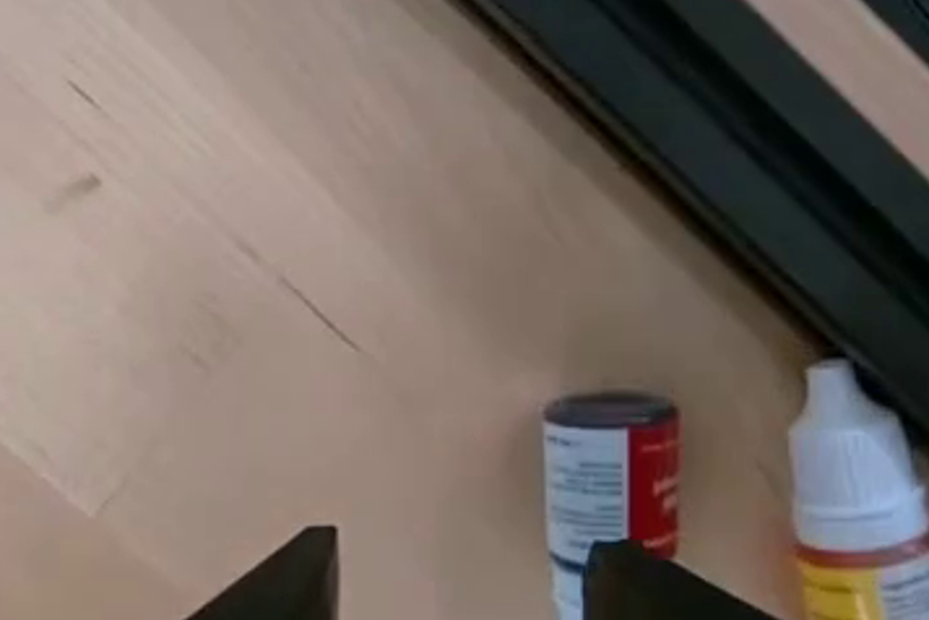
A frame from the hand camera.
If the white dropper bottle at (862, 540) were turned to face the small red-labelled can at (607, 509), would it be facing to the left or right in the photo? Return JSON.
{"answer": "left"}
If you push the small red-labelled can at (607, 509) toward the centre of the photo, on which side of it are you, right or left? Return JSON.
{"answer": "right"}
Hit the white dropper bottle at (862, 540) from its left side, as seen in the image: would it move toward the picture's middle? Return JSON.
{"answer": "no"}
